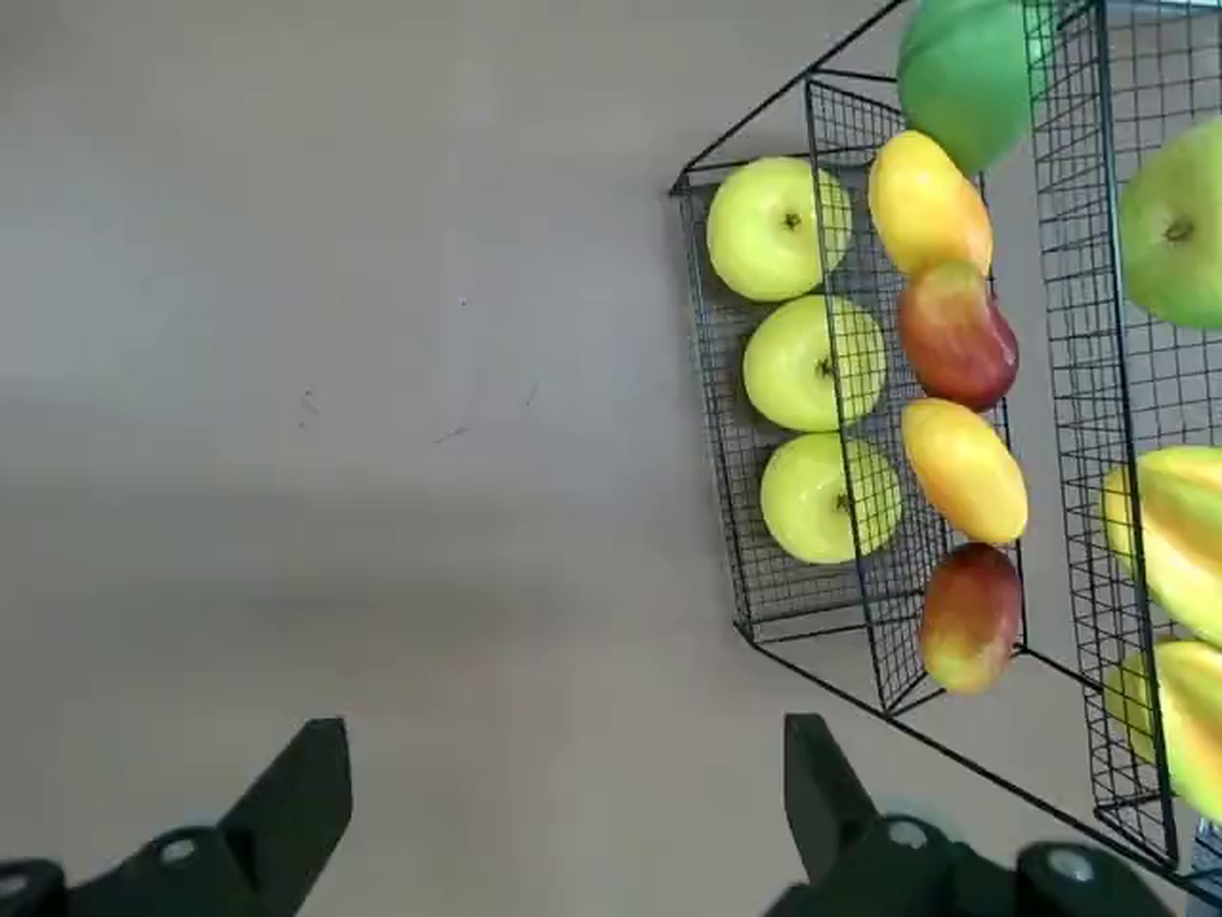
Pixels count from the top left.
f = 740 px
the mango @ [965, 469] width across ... 5.8 centimeters
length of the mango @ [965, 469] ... 11.4 centimeters
